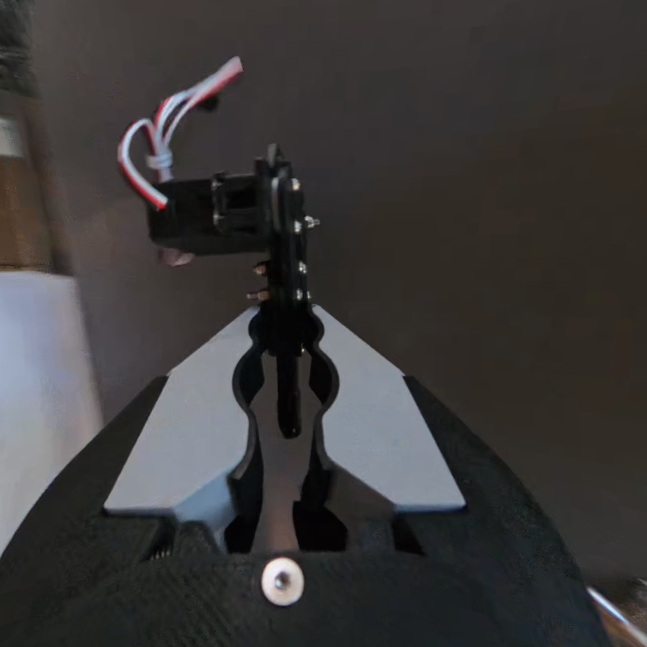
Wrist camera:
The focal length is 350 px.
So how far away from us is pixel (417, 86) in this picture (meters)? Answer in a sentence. The range from the camera to pixel (417, 86) is 0.140 m.
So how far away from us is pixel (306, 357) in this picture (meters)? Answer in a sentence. The range from the camera to pixel (306, 357) is 0.169 m.
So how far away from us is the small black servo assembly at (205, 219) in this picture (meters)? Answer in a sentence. The range from the camera to the small black servo assembly at (205, 219) is 0.112 m.
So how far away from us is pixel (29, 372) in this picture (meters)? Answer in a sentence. The range from the camera to pixel (29, 372) is 0.301 m.
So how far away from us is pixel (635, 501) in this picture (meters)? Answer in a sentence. The range from the camera to pixel (635, 501) is 0.123 m.
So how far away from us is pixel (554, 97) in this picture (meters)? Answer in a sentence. The range from the camera to pixel (554, 97) is 0.125 m.
